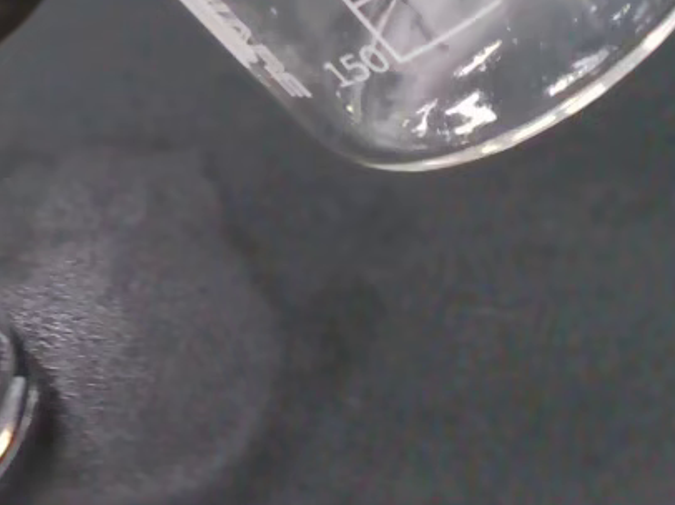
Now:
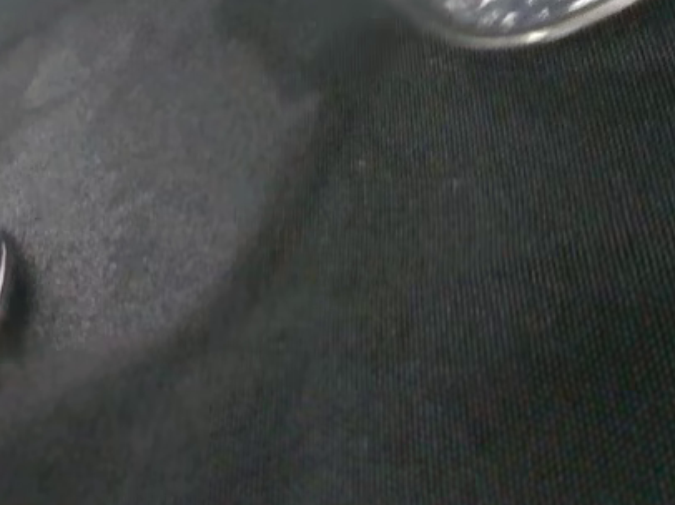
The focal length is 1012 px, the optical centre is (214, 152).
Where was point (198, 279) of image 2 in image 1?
[214, 452]
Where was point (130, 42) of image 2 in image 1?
[142, 201]
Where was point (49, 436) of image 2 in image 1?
out of view
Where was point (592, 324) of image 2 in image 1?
out of view
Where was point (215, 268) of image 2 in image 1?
[229, 446]
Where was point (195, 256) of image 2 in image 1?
[211, 431]
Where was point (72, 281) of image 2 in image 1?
[97, 413]
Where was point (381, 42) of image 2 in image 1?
[368, 293]
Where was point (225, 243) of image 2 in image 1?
[237, 427]
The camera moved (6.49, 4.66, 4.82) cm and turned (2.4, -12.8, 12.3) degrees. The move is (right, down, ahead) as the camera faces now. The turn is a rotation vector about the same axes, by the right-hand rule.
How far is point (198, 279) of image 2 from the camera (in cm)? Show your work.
Same point in image 1: (214, 452)
Lens distortion: small
Corrected for the turn = (214, 452) rotated by (-2.4, 12.8, -12.3) degrees = (516, 477)
Disparity in x = 516 - 198 = 318 px
Pixels from centre = 516 - 214 = 302 px
Depth = (focal length * move right - pixels from centre * move ahead) / disparity = (1012 * 6.49 - 302 * 4.82) / 318 = (6567.88 - 1455.64) / 318 = 5112.24 / 318 = 16.1 cm
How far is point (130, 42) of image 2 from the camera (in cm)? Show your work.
Same point in image 1: (142, 201)
Lens distortion: small
Corrected for the turn = (142, 201) rotated by (-2.4, 12.8, -12.3) degrees = (385, 234)
Disparity in x = 385 - 130 = 255 px
Pixels from centre = 385 - 214 = 171 px
Depth = (focal length * move right - pixels from centre * move ahead) / disparity = (1012 * 6.49 - 171 * 4.82) / 255 = (6567.88 - 824.22) / 255 = 5743.66 / 255 = 22.5 cm
